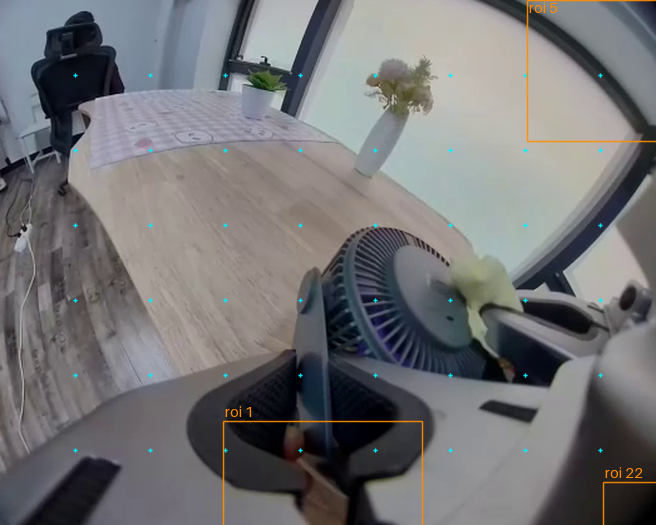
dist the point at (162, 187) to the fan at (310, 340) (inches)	10.4
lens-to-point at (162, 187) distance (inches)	7.3
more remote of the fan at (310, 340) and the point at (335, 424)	fan at (310, 340)
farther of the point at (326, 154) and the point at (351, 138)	point at (351, 138)
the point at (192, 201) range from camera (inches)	7.6
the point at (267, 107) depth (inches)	18.9
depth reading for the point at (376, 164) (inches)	18.6
